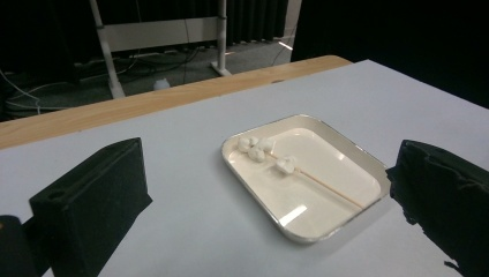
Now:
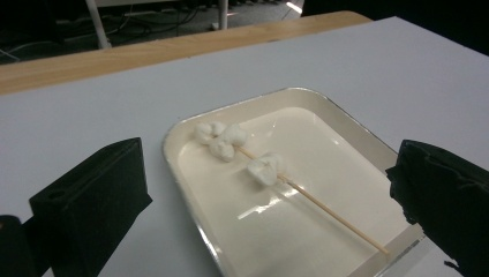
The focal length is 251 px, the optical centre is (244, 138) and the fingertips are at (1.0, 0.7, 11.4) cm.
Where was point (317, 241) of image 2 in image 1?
[322, 205]
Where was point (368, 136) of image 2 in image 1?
[352, 145]
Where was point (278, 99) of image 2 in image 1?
[289, 123]
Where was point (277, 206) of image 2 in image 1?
[295, 186]
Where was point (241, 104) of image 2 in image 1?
[266, 126]
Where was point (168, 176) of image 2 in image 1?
[225, 172]
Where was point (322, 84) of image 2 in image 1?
[317, 112]
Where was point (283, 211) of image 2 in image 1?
[299, 189]
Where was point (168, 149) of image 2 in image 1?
[225, 154]
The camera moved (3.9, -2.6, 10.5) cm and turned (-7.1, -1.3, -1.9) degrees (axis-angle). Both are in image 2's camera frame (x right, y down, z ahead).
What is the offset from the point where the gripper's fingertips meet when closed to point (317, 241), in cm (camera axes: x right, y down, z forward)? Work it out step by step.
Match in image 1: (322, 205)
Lens distortion: small
Without the rotation = (322, 205) rotated by (7.1, 1.3, 1.9) degrees = (324, 176)
Shift in y = 176 − 241 = -65 px
Pixels from centre = 176 − 138 = 38 px
Depth = (focal length × move down − pixels from centre × move ahead) ÷ shift = (251 × (-2.6) − 38 × 10.5) ÷ (-65) = (-652.6 − 399) ÷ (-65) = -1051.6 ÷ (-65) = 16.2 cm
Right of the camera = (x − centre x) × depth ÷ focal length = (317 − 244) × 16.2 ÷ 251 = 4.7 cm
Down from the camera = (y − centre y) × depth ÷ focal length = (241 − 138) × 16.2 ÷ 251 = 6.6 cm
From the fingertips = (right, down, depth) − fingertips = (4.7, 6.6, 16.2) − (1.0, 0.7, 11.4) = (3.7, 5.9, 4.8) cm
If I closed now, would that point be between the fingertips? no
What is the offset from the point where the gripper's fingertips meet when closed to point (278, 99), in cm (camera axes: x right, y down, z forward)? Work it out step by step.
Match in image 1: (289, 123)
Lens distortion: small
Without the rotation = (289, 123) rotated by (7.1, 1.3, 1.9) degrees = (297, 93)
Shift in x = 297 − 278 = 19 px
Pixels from centre = 297 − 244 = 53 px
Depth = (focal length × move right − pixels from centre × move ahead) ÷ shift = (251 × 3.9 − 53 × 10.5) ÷ 19 = (978.9 − 556.5) ÷ 19 = 422.4 ÷ 19 = 22.2 cm
Right of the camera = (x − centre x) × depth ÷ focal length = (278 − 244) × 22.2 ÷ 251 = 3.0 cm
Down from the camera = (y − centre y) × depth ÷ focal length = (99 − 138) × 22.2 ÷ 251 = -3.4 cm
From the fingertips = (right, down, depth) − fingertips = (3.0, -3.4, 22.2) − (1.0, 0.7, 11.4) = (2.0, -4.1, 10.8) cm
If I closed now, would that point be between the fingertips? no
